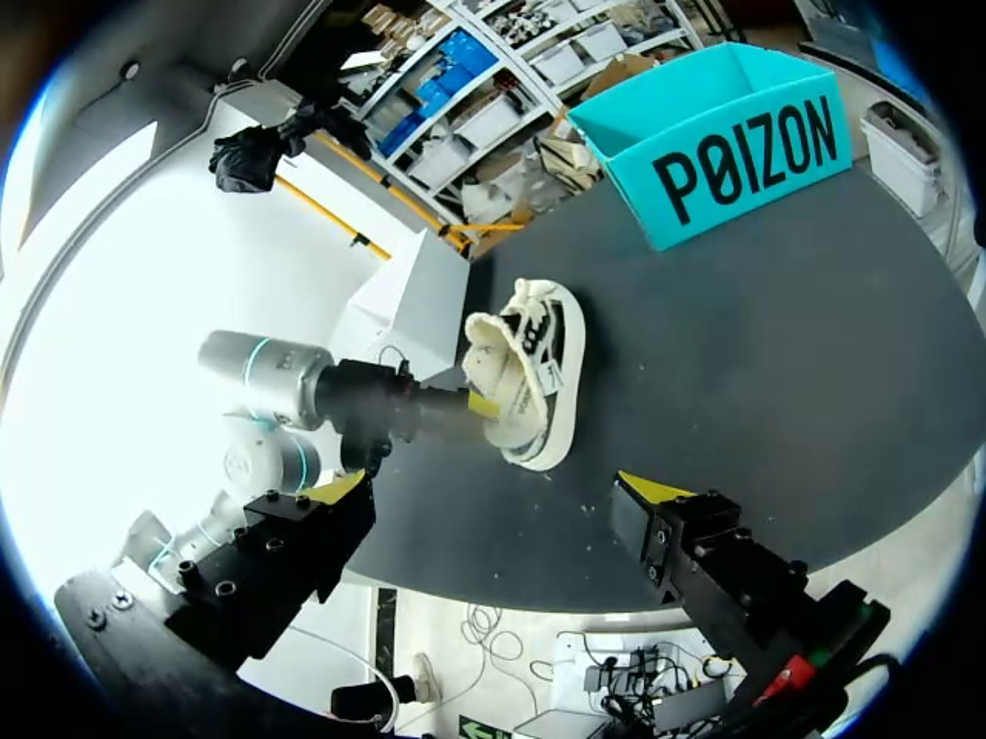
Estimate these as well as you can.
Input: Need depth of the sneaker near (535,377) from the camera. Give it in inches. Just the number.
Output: 13
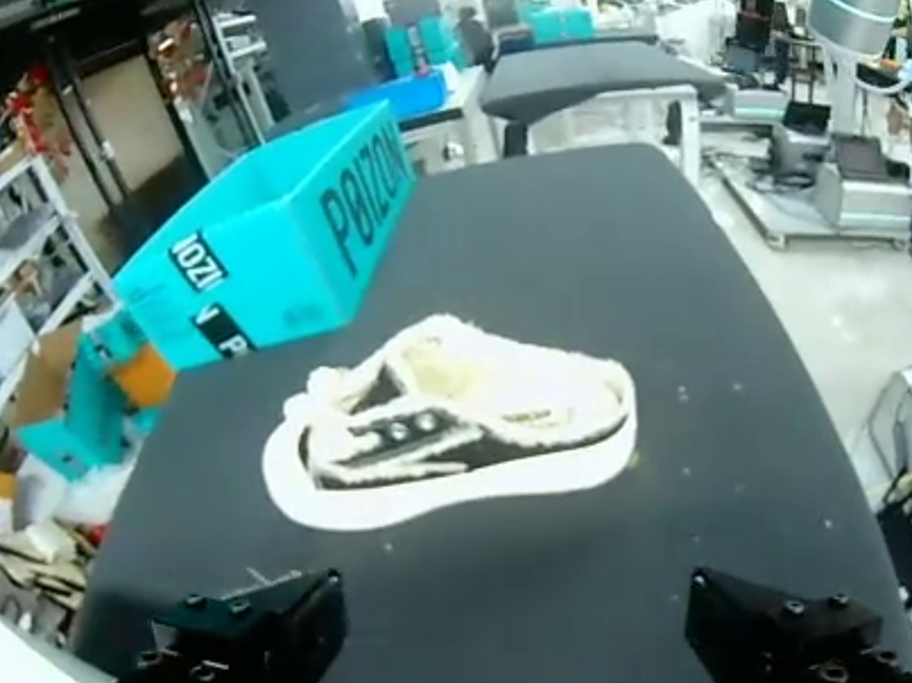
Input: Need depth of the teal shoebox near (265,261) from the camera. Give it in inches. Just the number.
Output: 16
